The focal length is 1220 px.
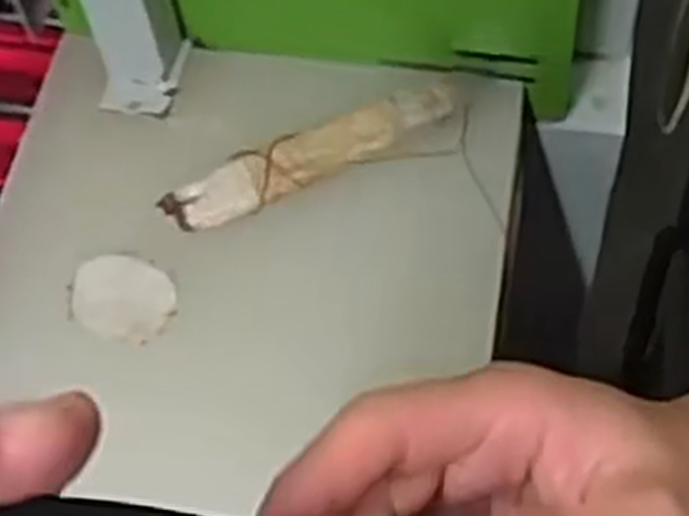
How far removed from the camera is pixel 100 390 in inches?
21.42

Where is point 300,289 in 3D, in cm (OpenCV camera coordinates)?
(-2.0, 1.4, 56.2)

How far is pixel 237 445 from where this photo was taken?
1.814 feet

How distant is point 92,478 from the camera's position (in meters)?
0.539

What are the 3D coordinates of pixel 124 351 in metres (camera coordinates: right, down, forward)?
(-0.095, 0.041, 0.546)

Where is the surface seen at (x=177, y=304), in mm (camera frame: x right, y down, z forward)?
(-73, 21, 553)

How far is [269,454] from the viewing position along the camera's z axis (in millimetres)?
555

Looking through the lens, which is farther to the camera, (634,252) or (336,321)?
(634,252)

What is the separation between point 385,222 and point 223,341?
92 mm

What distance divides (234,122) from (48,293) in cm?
12.7

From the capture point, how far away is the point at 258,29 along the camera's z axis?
613mm

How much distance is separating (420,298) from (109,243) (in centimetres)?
14.4

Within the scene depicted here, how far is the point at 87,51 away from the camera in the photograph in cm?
62.3

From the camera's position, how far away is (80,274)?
1.853ft

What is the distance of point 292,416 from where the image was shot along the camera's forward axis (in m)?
0.557

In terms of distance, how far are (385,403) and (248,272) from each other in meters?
0.255

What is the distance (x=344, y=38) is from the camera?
609mm

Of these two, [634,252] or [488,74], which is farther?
[634,252]

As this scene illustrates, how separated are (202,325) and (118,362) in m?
0.039

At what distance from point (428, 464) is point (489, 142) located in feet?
0.963
